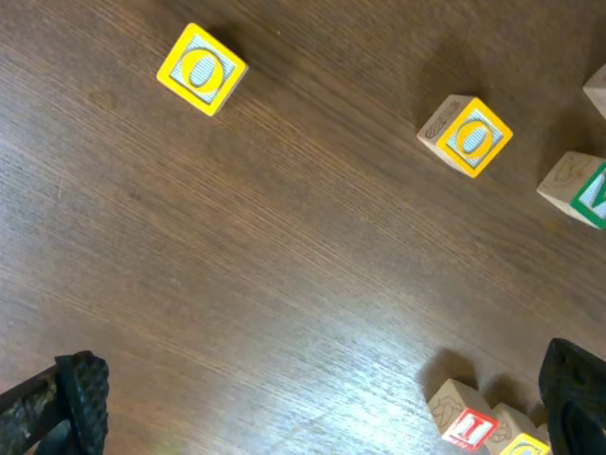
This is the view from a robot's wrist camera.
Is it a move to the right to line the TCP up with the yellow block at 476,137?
yep
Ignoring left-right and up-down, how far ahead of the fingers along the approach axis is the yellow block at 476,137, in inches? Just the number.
5.5
